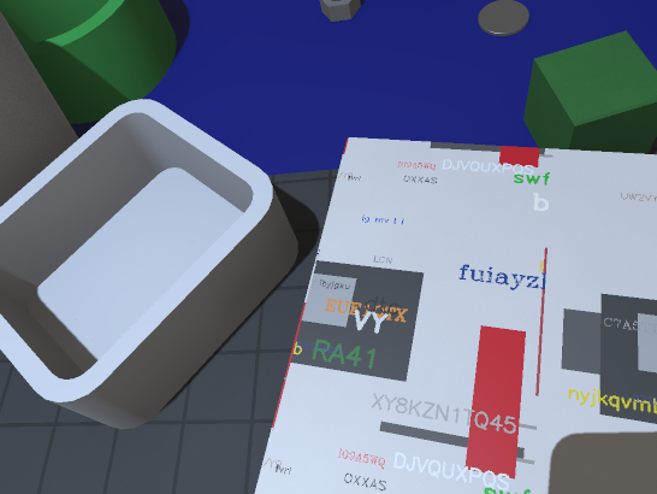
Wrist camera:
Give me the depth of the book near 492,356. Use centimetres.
17.6 cm.
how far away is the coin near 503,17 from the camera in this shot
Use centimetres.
Around 29.5 cm.
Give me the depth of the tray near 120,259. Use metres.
The tray near 120,259 sits about 0.261 m away.
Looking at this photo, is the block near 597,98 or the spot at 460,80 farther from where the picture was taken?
The spot at 460,80 lies farther out.
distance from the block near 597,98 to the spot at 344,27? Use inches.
roughly 6.0 in
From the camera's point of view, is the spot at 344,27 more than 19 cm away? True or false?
True
